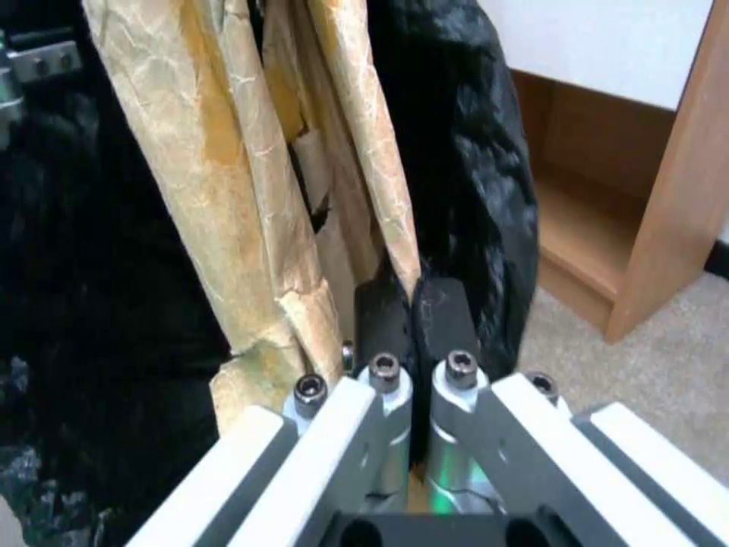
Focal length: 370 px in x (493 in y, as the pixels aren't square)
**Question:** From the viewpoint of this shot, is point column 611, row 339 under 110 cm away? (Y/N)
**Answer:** Y.

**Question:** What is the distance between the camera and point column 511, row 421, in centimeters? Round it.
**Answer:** 7 cm.

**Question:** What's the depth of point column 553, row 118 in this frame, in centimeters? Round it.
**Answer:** 93 cm.

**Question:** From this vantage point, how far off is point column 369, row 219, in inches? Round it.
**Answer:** 5 in.

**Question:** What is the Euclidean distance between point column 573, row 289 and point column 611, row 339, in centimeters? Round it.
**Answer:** 9 cm.

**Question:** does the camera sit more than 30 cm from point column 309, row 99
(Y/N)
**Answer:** N.

